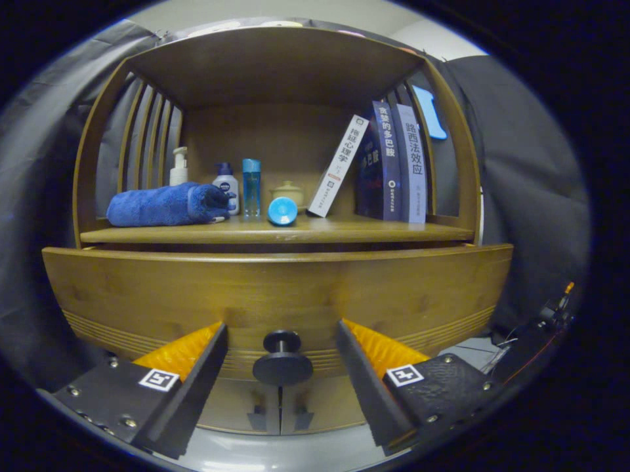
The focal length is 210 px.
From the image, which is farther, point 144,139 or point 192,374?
point 144,139

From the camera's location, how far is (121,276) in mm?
117

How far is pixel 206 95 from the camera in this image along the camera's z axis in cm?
37.9

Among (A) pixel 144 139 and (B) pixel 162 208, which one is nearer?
(B) pixel 162 208

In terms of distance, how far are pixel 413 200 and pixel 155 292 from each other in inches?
14.52

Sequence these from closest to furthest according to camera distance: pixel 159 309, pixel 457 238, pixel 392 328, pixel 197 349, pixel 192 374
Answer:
pixel 192 374
pixel 197 349
pixel 159 309
pixel 392 328
pixel 457 238

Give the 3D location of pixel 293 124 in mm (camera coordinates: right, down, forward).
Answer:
(-45, -349, 509)

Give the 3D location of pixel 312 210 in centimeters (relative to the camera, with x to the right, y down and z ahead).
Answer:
(-0.3, -5.3, 39.2)

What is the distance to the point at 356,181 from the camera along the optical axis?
0.520m

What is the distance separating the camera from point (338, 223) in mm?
284

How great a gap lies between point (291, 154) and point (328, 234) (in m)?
0.402

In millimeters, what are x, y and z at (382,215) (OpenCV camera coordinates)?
(122, -42, 369)

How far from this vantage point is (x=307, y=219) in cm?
35.2

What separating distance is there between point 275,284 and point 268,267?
0.049 feet

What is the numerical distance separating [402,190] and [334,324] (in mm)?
292

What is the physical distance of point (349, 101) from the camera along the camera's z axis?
485mm

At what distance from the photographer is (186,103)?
15.59 inches

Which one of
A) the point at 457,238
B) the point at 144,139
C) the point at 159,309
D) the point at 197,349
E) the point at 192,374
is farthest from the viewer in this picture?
the point at 144,139

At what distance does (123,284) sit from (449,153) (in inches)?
39.52

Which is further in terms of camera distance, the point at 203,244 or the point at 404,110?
the point at 404,110

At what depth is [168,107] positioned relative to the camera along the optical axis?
0.343 metres

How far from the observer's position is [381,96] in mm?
424

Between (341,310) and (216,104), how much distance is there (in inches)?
24.99
